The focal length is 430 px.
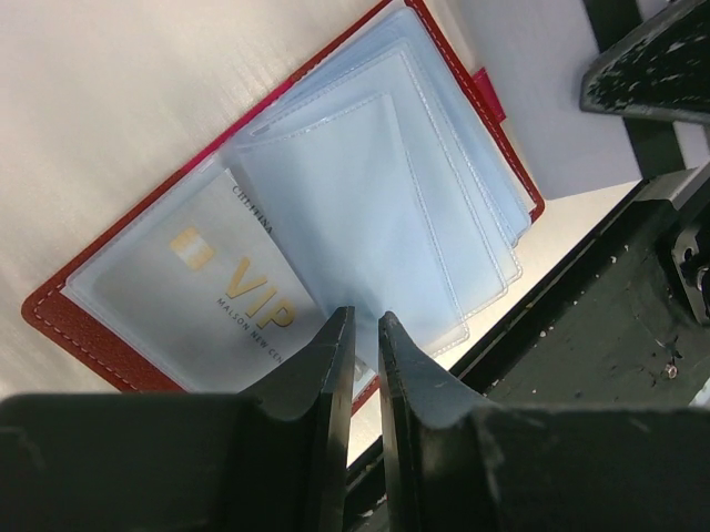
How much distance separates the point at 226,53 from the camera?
131mm

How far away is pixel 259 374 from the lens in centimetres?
14.2

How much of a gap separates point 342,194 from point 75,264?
0.081 meters

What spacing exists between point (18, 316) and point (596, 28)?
18.7 cm

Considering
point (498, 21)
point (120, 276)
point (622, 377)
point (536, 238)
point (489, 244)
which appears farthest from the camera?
point (622, 377)

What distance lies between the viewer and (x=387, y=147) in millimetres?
145

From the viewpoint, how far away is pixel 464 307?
0.172 metres

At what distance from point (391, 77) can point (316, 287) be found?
7.4 centimetres

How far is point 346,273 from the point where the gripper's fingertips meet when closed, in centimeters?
1.8

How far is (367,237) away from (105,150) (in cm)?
8.2

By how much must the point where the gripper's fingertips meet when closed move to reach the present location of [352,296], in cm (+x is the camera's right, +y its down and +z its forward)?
(-0.4, -0.9, 0.0)

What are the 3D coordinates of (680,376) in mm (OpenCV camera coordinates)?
(179, 61, 240)

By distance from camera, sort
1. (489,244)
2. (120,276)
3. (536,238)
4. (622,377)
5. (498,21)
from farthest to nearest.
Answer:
(622,377)
(536,238)
(489,244)
(498,21)
(120,276)

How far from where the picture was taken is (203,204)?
131 mm

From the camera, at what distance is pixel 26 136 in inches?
4.50

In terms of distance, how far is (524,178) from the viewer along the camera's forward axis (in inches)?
6.85

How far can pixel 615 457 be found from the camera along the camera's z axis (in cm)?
3.1

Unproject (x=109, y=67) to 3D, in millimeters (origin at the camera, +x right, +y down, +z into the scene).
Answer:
(-70, -56, 120)

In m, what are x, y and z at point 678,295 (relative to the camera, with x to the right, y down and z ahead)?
(0.172, 0.015, 0.232)

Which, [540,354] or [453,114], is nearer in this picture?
[453,114]

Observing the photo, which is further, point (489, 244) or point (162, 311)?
point (489, 244)

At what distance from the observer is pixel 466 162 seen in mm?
160

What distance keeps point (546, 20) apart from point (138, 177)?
0.135 m

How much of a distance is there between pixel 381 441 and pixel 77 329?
116 mm

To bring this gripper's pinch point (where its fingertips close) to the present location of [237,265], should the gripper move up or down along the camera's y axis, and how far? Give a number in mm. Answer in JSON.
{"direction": "up", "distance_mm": 20}

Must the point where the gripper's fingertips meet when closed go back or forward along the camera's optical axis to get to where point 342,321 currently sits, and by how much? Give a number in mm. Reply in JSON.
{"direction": "back", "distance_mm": 20}

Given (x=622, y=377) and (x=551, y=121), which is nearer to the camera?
(x=551, y=121)
